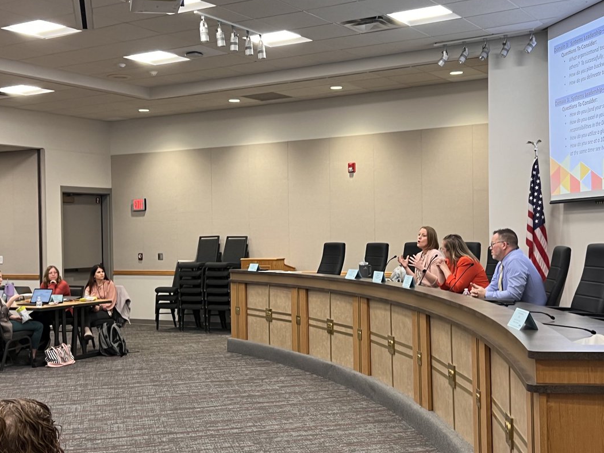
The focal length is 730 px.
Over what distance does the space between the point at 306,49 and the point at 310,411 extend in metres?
4.55

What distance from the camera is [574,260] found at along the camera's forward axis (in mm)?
7590

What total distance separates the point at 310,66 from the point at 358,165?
1.83 metres

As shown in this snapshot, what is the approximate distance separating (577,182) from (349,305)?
8.62 ft

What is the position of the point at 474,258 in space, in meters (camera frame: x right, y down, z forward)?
(1.47, 0.28, 6.22)

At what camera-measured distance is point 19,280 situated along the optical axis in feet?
39.8

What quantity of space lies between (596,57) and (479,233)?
338cm

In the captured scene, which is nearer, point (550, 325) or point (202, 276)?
point (550, 325)

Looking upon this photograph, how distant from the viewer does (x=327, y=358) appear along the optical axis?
728 cm

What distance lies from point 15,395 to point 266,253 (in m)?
5.36

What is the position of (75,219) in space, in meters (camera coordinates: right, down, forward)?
(-3.90, -0.11, 12.69)

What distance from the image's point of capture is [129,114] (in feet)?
40.7

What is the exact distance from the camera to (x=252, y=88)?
10260 millimetres

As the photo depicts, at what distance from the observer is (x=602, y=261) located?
5.00 m

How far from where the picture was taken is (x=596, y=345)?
8.06ft

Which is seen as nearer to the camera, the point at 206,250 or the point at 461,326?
the point at 461,326

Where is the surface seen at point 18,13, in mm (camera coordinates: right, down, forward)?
(-2674, -2009, 6985)

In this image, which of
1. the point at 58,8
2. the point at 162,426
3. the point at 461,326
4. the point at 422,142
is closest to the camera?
the point at 461,326

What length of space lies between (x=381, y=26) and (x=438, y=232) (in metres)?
3.46

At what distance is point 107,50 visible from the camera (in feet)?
27.9

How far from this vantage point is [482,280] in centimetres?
616

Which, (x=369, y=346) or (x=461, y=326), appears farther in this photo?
(x=369, y=346)

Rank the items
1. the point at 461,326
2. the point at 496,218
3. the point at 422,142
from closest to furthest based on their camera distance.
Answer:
1. the point at 461,326
2. the point at 496,218
3. the point at 422,142
